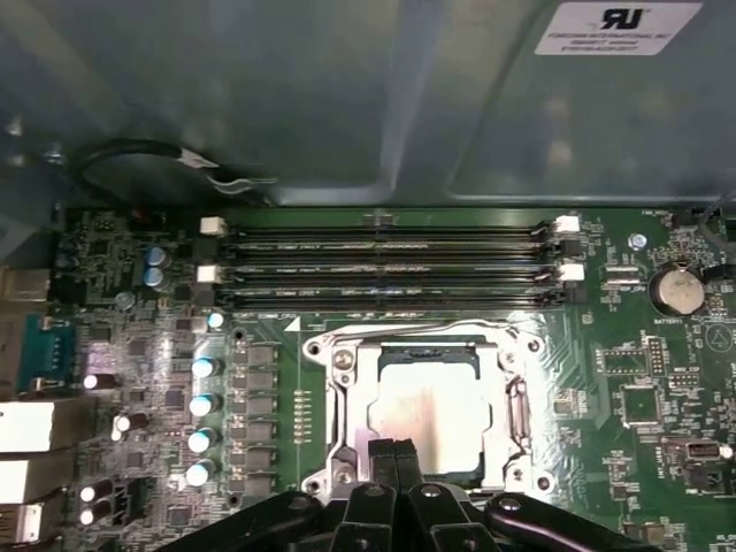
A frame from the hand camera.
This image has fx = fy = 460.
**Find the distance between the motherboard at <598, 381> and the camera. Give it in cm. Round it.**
It's roughly 20 cm from the lens.

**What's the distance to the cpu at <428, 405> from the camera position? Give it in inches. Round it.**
About 7 in.

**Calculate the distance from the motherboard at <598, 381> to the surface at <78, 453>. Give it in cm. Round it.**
I'd say 22 cm.

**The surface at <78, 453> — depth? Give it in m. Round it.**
I'd estimate 0.18 m.

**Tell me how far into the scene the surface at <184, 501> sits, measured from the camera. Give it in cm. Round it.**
Depth: 18 cm.

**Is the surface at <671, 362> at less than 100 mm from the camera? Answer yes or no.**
no

